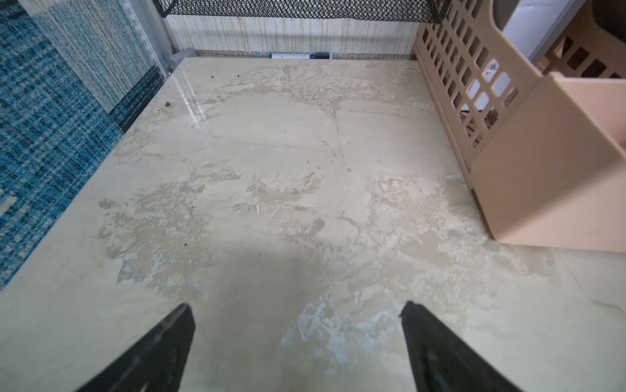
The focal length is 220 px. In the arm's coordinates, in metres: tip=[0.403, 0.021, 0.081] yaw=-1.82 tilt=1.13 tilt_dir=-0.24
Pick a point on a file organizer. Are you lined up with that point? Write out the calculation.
File organizer: at (541, 170)
Spot straight below the gripper: (308, 337)
Gap right in the image ≈ 0.149 m
Gap up in the image ≈ 0.074 m
Image right, in the arm's axes = (cos(yaw), sin(yaw)) = (cos(-1.82), sin(-1.82)) = (-0.247, -0.969)
Image up, in the arm's axes = (-sin(yaw), cos(yaw)) = (0.969, -0.247)
Move = gap right × image right + gap up × image up = 0.149 × (-0.247, -0.969) + 0.074 × (0.969, -0.247) = (0.035, -0.163) m
Target = tip + move = (0.403, 0.021) + (0.035, -0.163) = (0.438, -0.142) m
Distance to move = √(0.035² + (-0.163)²) = 0.167 m
Lined up (within 0.02 m)? 0.167 ≥ 0.02, so no
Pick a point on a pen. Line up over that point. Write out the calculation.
Pen: at (300, 56)
Spot straight below the gripper: (308, 337)
Gap right in the image ≈ -0.007 m
Gap up in the image ≈ 0.382 m
Image right, in the arm's axes = (cos(yaw), sin(yaw)) = (cos(-1.82), sin(-1.82)) = (-0.247, -0.969)
Image up, in the arm's axes = (-sin(yaw), cos(yaw)) = (0.969, -0.247)
Move = gap right × image right + gap up × image up = -0.007 × (-0.247, -0.969) + 0.382 × (0.969, -0.247) = (0.372, -0.088) m
Target = tip + move = (0.403, 0.021) + (0.372, -0.088) = (0.775, -0.067) m
Distance to move = √(0.372² + (-0.088)²) = 0.382 m
Already lined up (within 0.02 m)? 0.382 ≥ 0.02, so no
